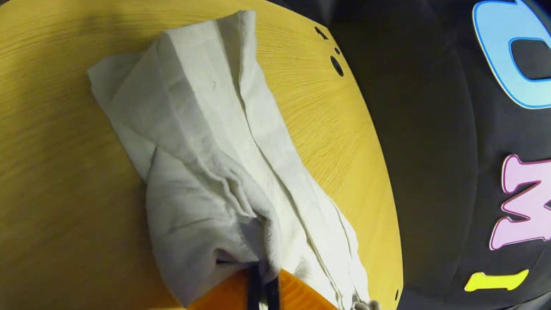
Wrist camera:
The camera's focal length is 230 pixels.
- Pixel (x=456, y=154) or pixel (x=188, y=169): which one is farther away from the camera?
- Pixel (x=456, y=154).
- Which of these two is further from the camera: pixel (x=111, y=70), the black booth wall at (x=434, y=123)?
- The black booth wall at (x=434, y=123).
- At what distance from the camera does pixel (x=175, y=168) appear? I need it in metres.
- 0.113 m.
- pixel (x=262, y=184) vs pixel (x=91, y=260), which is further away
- Pixel (x=262, y=184).
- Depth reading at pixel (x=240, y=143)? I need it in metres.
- 0.153 m.
